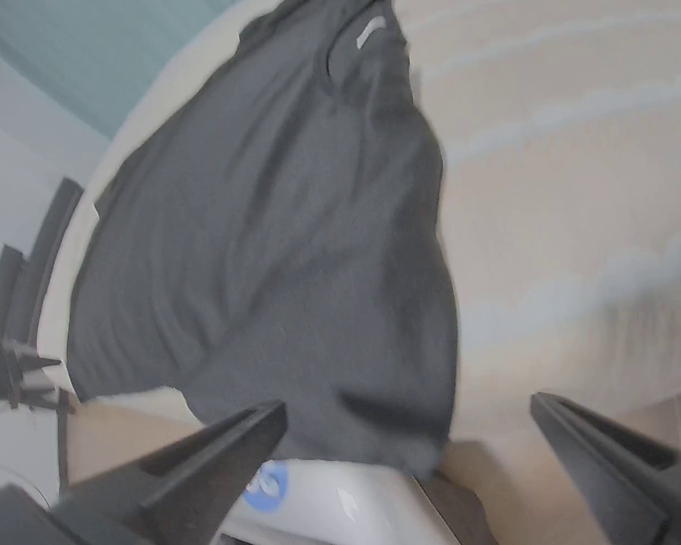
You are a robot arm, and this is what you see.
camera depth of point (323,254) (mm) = 134
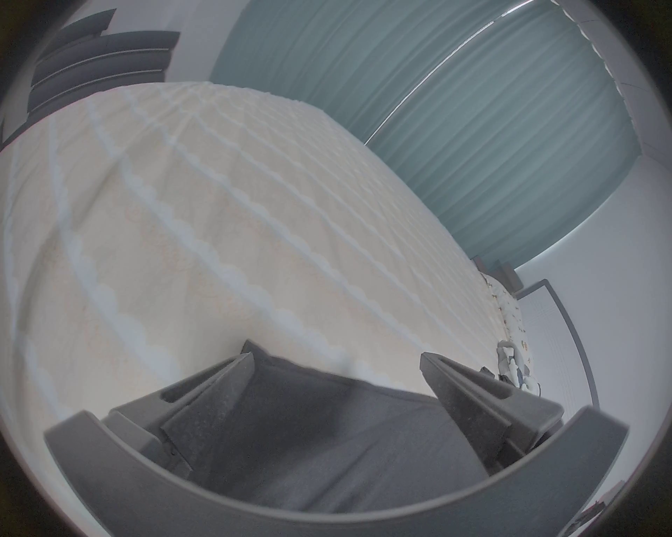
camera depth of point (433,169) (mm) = 1057
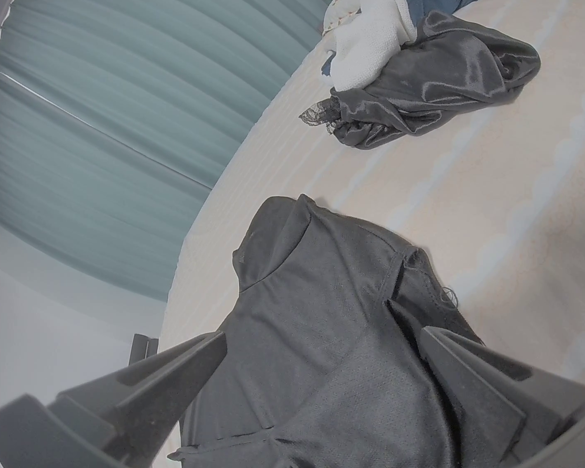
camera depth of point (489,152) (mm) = 112
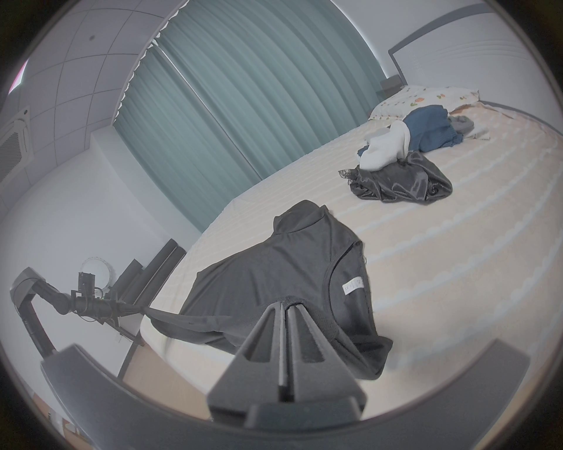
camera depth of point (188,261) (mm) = 879
